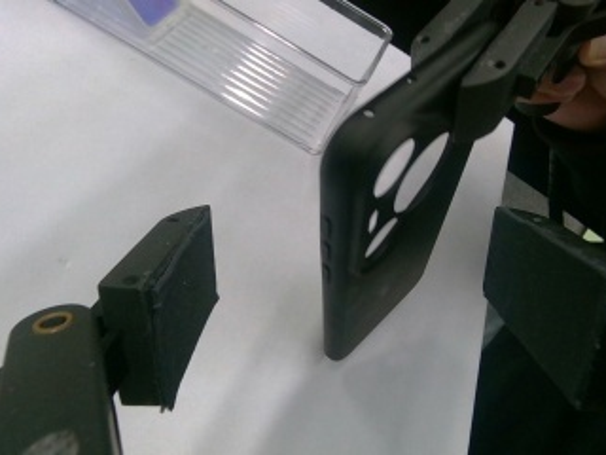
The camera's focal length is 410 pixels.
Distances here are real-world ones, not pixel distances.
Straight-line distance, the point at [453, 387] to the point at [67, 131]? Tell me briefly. roughly 292 mm
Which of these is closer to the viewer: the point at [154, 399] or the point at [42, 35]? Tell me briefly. The point at [154, 399] is the nearer one.
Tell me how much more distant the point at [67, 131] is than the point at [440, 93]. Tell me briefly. Something like 145 mm.
